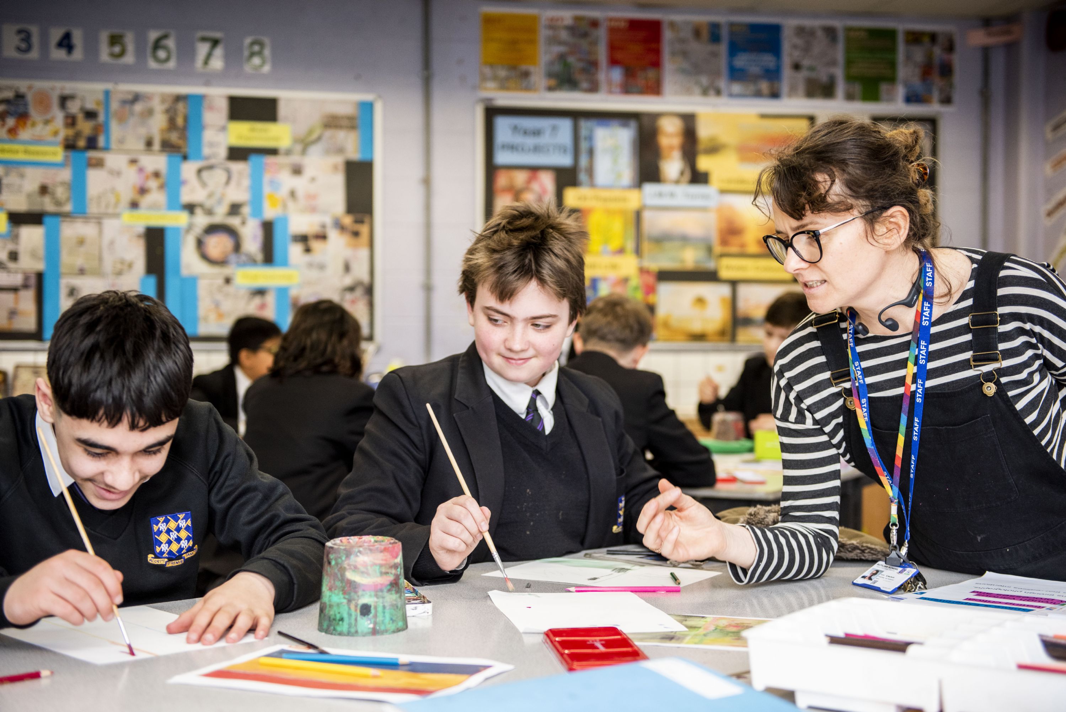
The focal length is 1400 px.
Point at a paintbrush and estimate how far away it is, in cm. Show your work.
Position in the image: (80, 528)
Endpoints: (37, 428), (133, 655)
Apparent size = sqrt((133 - 37)**2 + (655 - 428)**2) = 246 px
Physical size ~ 26.1 cm
Depth = focal length * physical size / apparent size = 1400 * 26.1 / 246 = 148.5 cm
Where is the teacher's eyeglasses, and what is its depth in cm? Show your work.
Position in the image: (805, 241)
Endpoints: (771, 254), (887, 208)
Apparent size = sqrt((887 - 771)**2 + (254 - 208)**2) = 125 px
Physical size ~ 15.4 cm
Depth = focal length * physical size / apparent size = 1400 * 15.4 / 125 = 172.5 cm
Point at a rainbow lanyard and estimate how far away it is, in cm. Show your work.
Position in the image: (907, 389)
Endpoints: (892, 549), (922, 250)
Apparent size = sqrt((922 - 892)**2 + (549 - 250)**2) = 301 px
Physical size ~ 36.8 cm
Depth = focal length * physical size / apparent size = 1400 * 36.8 / 301 = 171.2 cm
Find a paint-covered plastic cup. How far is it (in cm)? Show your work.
Position in the image: (363, 587)
Endpoints: (359, 634), (366, 536)
Apparent size = sqrt((366 - 359)**2 + (634 - 536)**2) = 98 px
Physical size ~ 10.3 cm
Depth = focal length * physical size / apparent size = 1400 * 10.3 / 98 = 147.1 cm
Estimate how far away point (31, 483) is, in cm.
163.5
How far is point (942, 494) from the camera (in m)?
1.716
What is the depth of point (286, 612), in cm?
158.1
